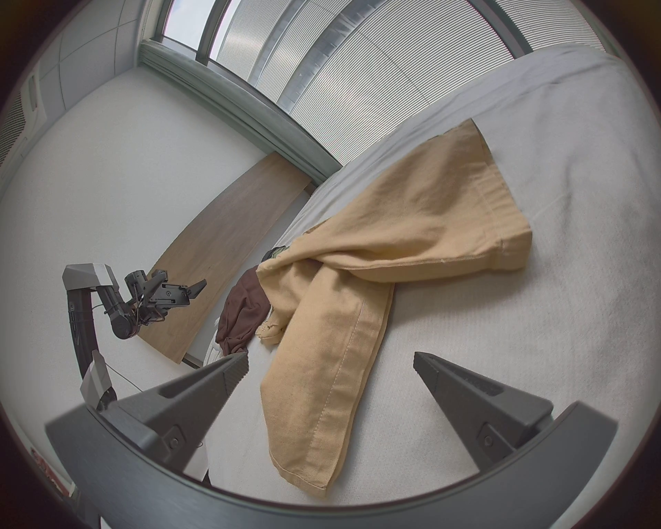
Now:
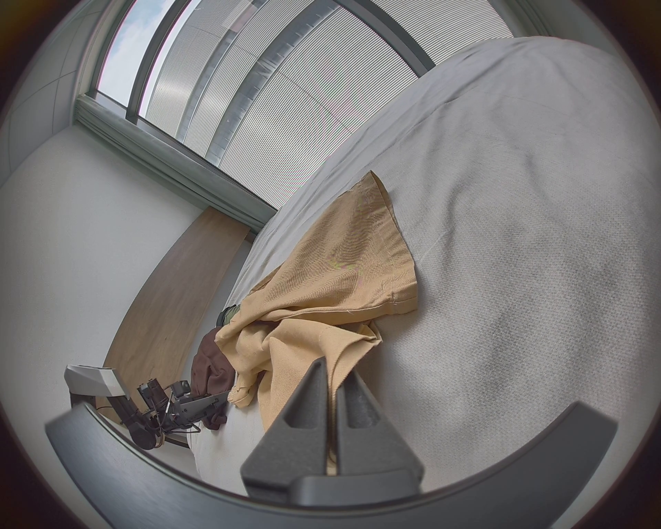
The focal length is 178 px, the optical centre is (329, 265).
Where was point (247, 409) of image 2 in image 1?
[272, 347]
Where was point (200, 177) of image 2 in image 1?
[270, 121]
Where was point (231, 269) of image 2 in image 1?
[286, 215]
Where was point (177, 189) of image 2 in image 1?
[244, 130]
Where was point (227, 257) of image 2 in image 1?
[284, 203]
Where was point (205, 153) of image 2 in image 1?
[275, 101]
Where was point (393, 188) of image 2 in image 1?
[494, 148]
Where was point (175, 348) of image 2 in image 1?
[216, 278]
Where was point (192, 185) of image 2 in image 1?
[260, 128]
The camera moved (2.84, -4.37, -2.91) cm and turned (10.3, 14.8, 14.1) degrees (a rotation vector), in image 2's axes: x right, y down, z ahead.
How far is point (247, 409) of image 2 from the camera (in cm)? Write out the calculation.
Same point in image 1: (272, 347)
Lens distortion: too large to triangulate
Depth: about 25.0 cm
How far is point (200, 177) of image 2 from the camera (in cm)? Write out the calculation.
Same point in image 1: (270, 121)
Lens distortion: too large to triangulate
Depth: about 101.3 cm
